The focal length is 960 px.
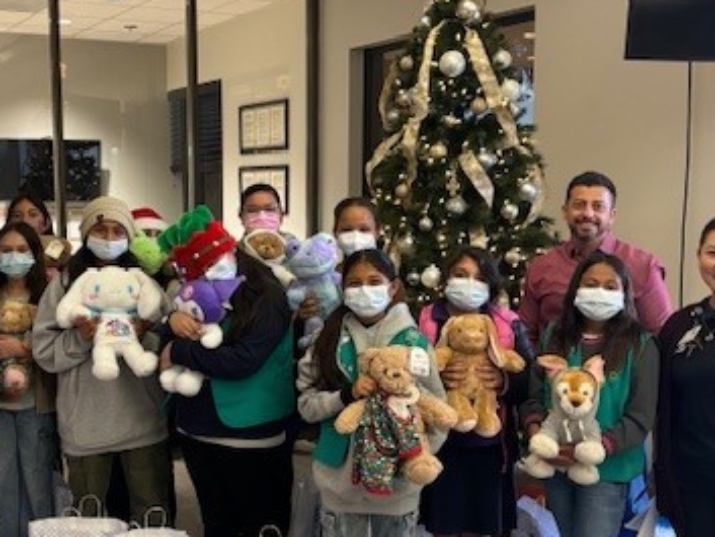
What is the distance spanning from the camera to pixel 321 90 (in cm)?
704

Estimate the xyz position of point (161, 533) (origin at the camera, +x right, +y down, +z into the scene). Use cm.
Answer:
(-65, 88, 309)

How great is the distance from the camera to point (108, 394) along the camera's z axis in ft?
10.8

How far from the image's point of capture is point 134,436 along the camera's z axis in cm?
333

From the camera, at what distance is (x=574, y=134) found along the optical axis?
16.9 feet

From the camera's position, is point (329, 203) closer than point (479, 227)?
No

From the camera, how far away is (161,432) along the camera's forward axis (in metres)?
3.42

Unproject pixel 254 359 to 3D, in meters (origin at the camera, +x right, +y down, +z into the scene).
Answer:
(-0.33, 0.29, 3.03)

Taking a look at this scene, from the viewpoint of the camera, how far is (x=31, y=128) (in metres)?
6.18

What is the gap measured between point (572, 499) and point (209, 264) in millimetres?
1333

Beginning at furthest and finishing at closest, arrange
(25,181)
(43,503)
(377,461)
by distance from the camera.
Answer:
(25,181), (43,503), (377,461)

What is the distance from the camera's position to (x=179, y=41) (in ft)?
22.1

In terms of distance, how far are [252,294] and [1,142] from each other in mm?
3703

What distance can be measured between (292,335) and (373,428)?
2.09 ft

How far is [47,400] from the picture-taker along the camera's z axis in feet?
11.3

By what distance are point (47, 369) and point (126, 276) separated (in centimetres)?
43

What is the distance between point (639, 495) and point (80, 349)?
1941 millimetres

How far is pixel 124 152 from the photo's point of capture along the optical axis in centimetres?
660

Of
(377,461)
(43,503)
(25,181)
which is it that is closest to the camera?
(377,461)

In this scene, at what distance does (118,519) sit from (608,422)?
5.71 feet

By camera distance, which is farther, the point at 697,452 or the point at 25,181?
the point at 25,181

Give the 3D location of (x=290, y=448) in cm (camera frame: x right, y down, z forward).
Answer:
(-24, 64, 337)

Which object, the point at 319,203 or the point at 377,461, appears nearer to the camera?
the point at 377,461
